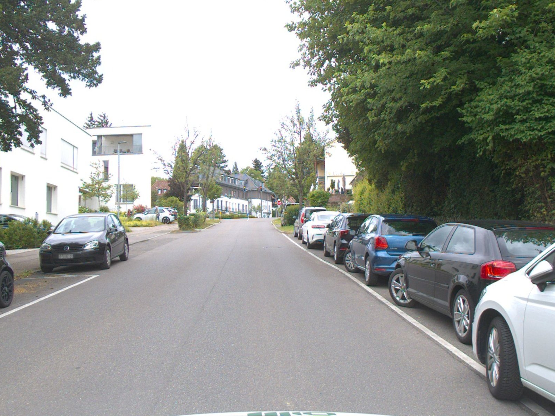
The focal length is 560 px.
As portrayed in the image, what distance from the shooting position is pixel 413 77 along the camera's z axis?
15.1 meters

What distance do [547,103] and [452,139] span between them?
452 centimetres

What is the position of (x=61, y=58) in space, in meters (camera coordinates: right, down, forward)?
(-4.84, -3.19, 12.43)

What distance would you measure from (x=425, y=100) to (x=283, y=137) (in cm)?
2496

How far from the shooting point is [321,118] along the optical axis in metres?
20.8

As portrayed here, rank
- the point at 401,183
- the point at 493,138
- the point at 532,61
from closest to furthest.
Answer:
the point at 532,61 → the point at 493,138 → the point at 401,183

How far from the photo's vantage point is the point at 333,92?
16882mm

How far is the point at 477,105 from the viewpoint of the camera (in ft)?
41.7

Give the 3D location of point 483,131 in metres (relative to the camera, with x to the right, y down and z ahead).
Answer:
(4.44, -1.57, 12.21)

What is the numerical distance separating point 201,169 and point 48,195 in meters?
18.5

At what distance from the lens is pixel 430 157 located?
18.5m

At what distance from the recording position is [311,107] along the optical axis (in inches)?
1547

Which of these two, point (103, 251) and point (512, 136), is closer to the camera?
point (512, 136)

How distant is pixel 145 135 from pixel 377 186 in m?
48.9

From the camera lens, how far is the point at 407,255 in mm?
9155

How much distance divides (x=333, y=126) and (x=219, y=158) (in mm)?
33511

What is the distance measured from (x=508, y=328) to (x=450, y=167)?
45.4 feet

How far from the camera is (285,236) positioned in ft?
95.1

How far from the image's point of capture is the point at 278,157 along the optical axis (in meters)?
39.1

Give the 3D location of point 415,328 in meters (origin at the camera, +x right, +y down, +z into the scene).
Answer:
(1.76, 1.47, 7.22)

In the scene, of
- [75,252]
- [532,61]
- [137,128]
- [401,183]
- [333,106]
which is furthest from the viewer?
[137,128]

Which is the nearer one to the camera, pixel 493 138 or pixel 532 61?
pixel 532 61

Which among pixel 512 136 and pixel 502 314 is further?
pixel 512 136
